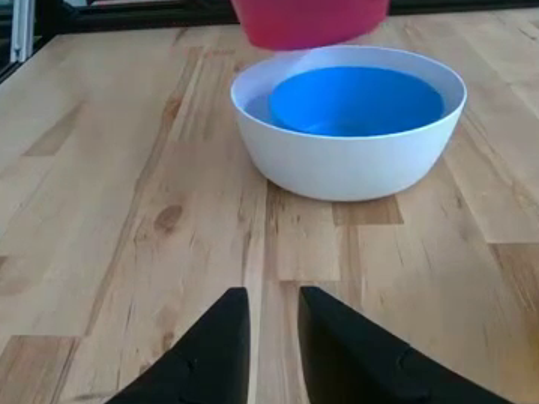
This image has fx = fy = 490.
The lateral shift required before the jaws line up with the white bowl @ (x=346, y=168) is 6 centimeters to the right.
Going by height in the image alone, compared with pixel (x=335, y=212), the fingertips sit lower.
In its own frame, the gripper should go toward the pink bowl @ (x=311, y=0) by 4 centimeters to the right and 8 centimeters up.
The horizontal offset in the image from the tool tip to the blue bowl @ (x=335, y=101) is 8 centimeters to the right.
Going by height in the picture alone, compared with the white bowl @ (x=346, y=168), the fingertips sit lower.
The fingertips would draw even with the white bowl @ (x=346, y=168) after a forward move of 20 centimeters.
